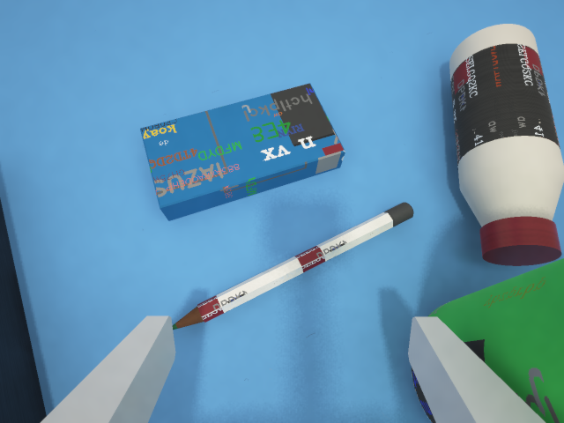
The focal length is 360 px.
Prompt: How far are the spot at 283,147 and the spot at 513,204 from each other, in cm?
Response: 11.0

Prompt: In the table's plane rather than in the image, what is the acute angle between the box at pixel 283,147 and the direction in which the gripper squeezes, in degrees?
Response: 20

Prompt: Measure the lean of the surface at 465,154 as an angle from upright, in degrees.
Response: 6

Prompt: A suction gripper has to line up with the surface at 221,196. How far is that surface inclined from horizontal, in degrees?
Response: 90

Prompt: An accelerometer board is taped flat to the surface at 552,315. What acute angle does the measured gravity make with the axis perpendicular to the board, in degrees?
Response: 90

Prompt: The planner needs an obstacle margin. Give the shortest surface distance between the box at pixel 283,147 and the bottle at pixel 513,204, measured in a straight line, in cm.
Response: 5.9

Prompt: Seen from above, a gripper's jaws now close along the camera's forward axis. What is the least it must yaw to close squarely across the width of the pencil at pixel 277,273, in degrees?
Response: 27

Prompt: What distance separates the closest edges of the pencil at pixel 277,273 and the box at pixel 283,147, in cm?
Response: 3.5

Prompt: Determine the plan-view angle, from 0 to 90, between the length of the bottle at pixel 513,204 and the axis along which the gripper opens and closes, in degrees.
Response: 83

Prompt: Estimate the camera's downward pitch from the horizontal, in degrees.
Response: 66

